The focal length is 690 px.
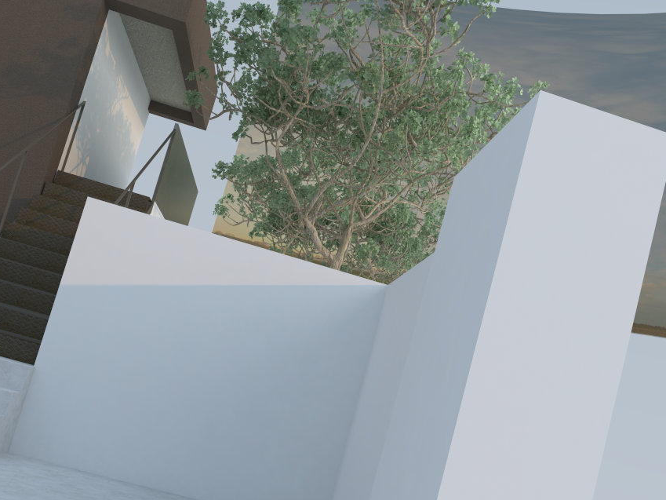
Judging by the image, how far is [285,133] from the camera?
8.52 m

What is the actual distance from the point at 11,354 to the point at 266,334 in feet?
7.18

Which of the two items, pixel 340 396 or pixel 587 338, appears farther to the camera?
pixel 340 396

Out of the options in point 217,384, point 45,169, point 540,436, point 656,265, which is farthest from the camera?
point 656,265

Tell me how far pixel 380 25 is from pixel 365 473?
13.4 ft

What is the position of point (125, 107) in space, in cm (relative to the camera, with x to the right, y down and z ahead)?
(-310, -209, 1073)

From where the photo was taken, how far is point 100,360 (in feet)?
19.2

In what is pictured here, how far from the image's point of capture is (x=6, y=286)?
654 centimetres

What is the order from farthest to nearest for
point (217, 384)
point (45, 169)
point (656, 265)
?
point (656, 265) → point (45, 169) → point (217, 384)

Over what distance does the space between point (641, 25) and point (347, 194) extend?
14261 millimetres

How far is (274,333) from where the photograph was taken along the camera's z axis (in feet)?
19.9

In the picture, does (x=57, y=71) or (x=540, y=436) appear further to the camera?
(x=57, y=71)

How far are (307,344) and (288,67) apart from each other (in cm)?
383

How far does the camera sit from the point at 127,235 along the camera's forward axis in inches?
239

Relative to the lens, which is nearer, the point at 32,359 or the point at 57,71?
the point at 32,359

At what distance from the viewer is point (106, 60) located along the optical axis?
9355 millimetres

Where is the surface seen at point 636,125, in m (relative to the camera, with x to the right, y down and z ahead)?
(1.00, -0.40, 2.32)

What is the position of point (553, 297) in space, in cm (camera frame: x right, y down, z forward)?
(70, 15, 218)

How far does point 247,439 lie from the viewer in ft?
19.2

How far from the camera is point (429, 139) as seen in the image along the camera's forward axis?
7.89 metres

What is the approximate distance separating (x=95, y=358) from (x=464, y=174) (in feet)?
13.1

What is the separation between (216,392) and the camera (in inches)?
232

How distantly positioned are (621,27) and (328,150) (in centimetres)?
1411
